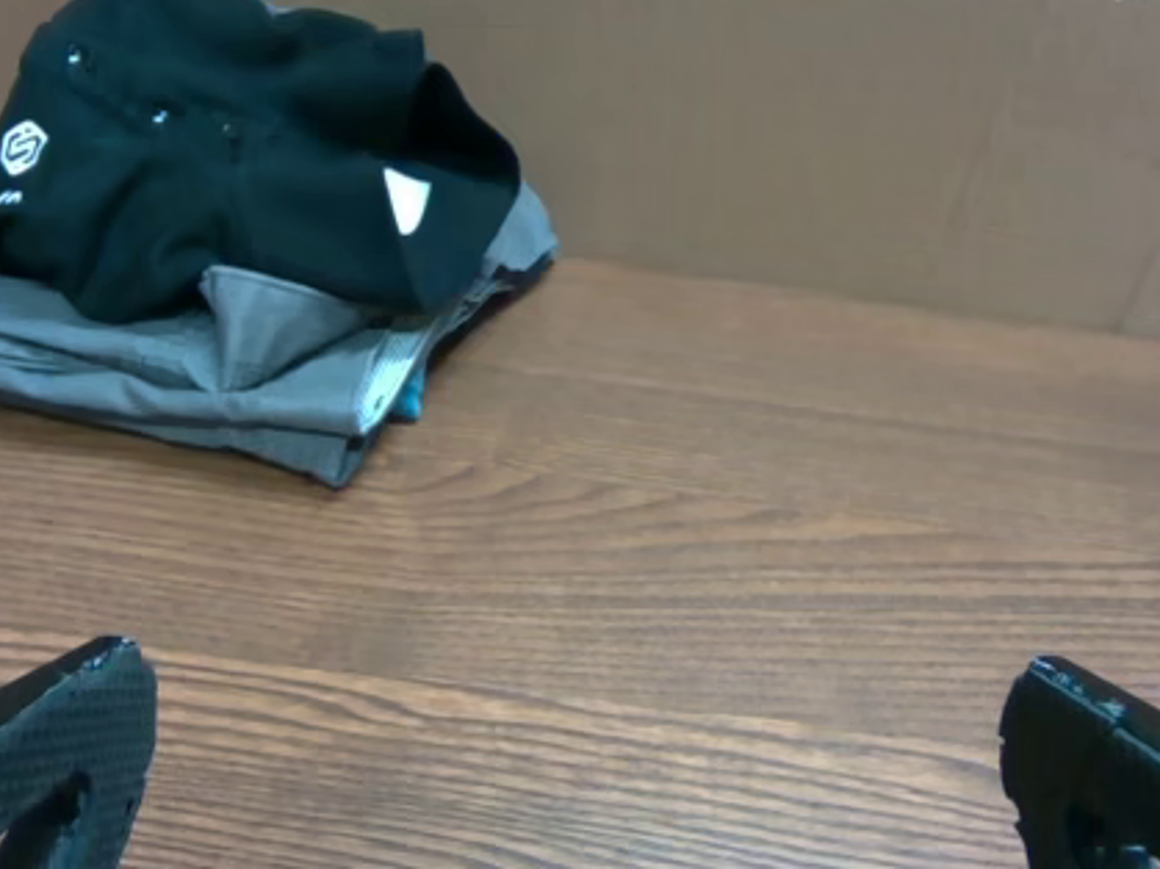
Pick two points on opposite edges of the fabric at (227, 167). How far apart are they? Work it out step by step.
Actual size ≈ 21.9 cm
Edge pixels: (10, 103), (487, 244)
Size in pixels = √((487 - 10)² + (244 - 103)²) = 497 px
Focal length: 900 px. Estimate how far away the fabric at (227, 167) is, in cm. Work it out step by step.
Depth = focal length × actual size / size in pixels = 900 × 21.9 / 497 = 39.7 cm
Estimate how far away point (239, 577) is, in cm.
32.8
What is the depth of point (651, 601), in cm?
34.5
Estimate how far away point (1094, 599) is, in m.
0.383
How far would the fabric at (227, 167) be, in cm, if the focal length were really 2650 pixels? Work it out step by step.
Depth = focal length × actual size / size in pixels = 2650 × 21.9 / 497 = 116.8 cm
